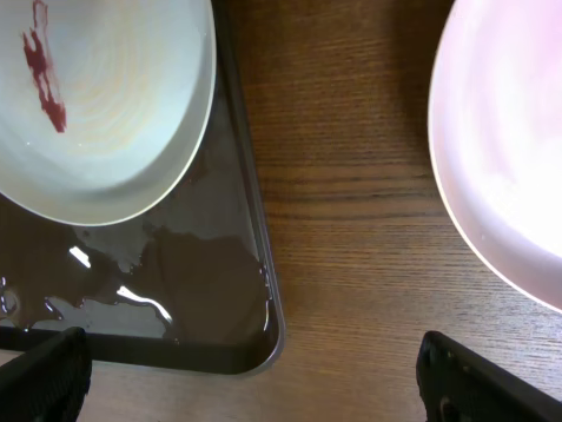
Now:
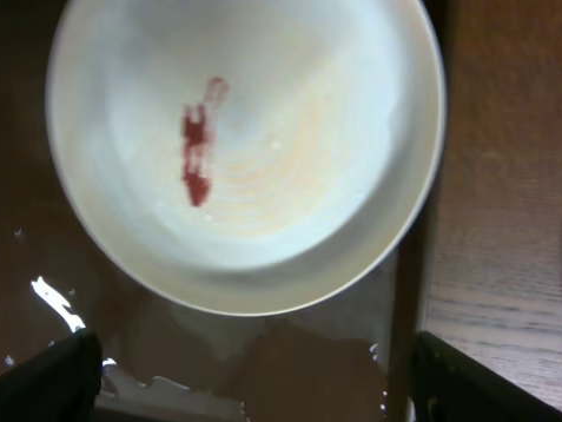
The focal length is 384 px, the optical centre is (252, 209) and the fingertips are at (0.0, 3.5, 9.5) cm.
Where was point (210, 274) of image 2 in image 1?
[93, 193]
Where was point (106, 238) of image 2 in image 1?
out of view
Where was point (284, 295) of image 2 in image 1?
[147, 196]
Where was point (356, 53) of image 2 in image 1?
out of view
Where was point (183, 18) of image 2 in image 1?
out of view
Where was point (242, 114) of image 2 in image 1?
[67, 34]
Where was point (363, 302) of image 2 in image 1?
[222, 198]
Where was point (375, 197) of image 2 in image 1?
[198, 90]
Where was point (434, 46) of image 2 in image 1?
out of view
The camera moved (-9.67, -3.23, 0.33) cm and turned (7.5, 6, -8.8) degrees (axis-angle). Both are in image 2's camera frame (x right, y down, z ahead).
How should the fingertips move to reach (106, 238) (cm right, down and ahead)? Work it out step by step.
Match in image 1: out of view, so can't triangulate
Depth ≈ 20.7 cm
Right of the camera = (x - centre x) * depth / focal length = (106 - 252) * 20.7 / 384 = -7.9 cm
Down from the camera = (y - centre y) * depth / focal length = (238 - 209) * 20.7 / 384 = 1.6 cm
Offset = (right, down, depth) - fingertips = (-7.9, 1.6, 20.7) - (0.0, 3.5, 9.5) = (-7.9, -1.9, 11.2) cm
Would closing now pinch that exact spot? no
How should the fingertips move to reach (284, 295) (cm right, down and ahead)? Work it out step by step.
Match in image 1: (147, 196)
Lens distortion: small
With the camera's turn undone = (147, 196) rotated by (-7.5, -6, 8.8) degrees = (102, 227)
Disparity in x = 102 - 284 = -182 px
Pixels from centre = 102 - 252 = -150 px
Depth = (focal length * move right - pixels from centre * move ahead) / disparity = (384 * (-9.67) - (-150) * 0.33) / (-182) = (-3713.28 - (-49.5)) / (-182) = -3663.78 / (-182) = 20.1 cm
Right of the camera = (x - centre x) * depth / focal length = (284 - 252) * 20.1 / 384 = 1.7 cm
Down from the camera = (y - centre y) * depth / focal length = (295 - 209) * 20.1 / 384 = 4.5 cm
Offset = (right, down, depth) - fingertips = (1.7, 4.5, 20.1) - (0.0, 3.5, 9.5) = (1.7, 1.0, 10.6) cm
Would closing now pinch that exact spot? no
